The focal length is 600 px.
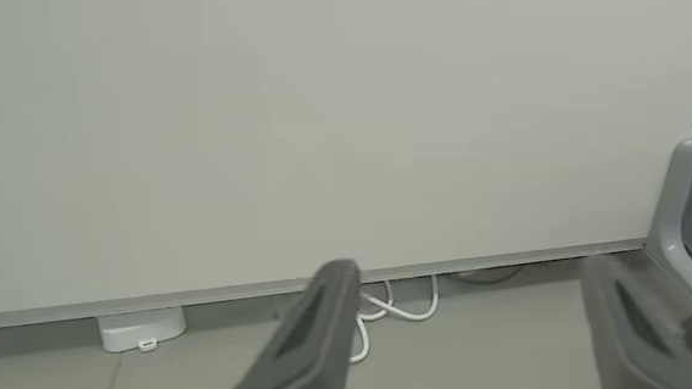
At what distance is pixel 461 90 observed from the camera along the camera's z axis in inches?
26.14

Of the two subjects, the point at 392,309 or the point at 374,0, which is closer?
the point at 374,0

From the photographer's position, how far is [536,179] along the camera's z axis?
73.6cm

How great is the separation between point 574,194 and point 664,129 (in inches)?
5.78

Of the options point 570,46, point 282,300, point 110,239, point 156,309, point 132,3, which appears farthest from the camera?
point 282,300

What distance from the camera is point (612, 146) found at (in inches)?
28.55

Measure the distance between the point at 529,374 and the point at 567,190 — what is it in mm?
247

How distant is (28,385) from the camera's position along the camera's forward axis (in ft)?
2.437

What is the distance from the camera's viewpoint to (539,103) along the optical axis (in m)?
0.682

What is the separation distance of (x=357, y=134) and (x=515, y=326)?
0.342 m

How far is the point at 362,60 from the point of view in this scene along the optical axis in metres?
0.637

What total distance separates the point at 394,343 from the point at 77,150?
0.409 meters

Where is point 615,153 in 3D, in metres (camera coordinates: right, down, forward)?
(0.351, -0.058, 0.731)

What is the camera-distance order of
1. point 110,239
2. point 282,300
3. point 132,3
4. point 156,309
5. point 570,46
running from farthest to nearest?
point 282,300
point 156,309
point 110,239
point 570,46
point 132,3

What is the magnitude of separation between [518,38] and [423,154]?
16.9cm

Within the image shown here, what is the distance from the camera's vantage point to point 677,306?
76.9 cm

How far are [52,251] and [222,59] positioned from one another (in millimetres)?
283

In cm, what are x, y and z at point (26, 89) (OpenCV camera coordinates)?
(-28.4, -9.4, 62.0)

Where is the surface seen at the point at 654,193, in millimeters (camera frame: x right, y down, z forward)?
(432, -5, 772)

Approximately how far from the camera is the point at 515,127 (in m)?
0.694

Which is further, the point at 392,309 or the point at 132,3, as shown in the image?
the point at 392,309

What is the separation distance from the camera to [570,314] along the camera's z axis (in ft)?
2.598

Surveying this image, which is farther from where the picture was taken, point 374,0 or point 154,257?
point 154,257
